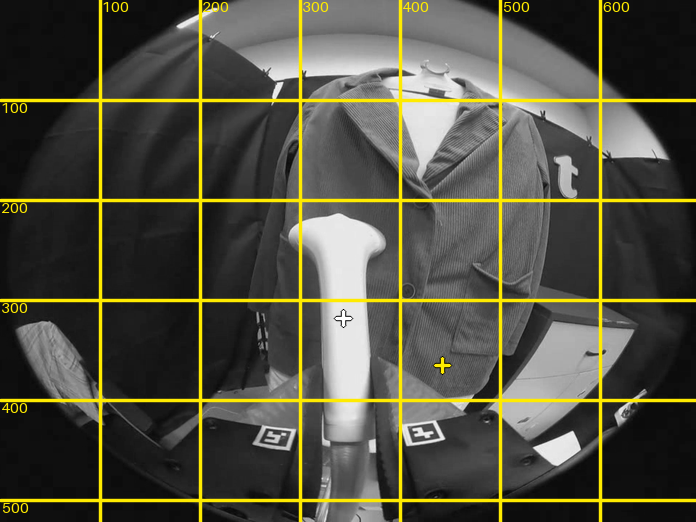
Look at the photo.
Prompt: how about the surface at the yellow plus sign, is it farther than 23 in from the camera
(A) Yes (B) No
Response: (B)

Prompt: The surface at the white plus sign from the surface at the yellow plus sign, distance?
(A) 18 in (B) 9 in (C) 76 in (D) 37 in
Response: (B)

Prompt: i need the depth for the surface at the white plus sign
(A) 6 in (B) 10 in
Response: (A)

